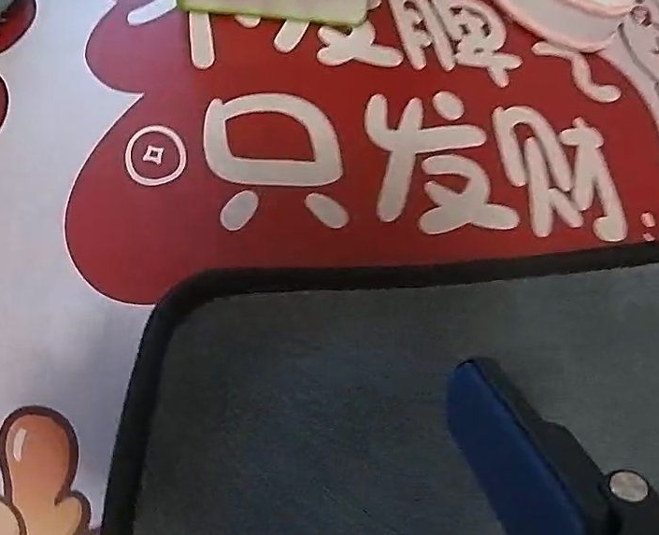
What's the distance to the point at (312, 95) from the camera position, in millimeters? Around 258 mm
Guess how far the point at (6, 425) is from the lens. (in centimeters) Around 16.7 cm
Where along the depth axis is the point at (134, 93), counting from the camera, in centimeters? Around 23.8 cm
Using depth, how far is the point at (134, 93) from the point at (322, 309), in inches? Around 5.1 in
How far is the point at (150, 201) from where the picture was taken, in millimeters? Around 216 mm
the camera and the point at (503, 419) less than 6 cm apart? No
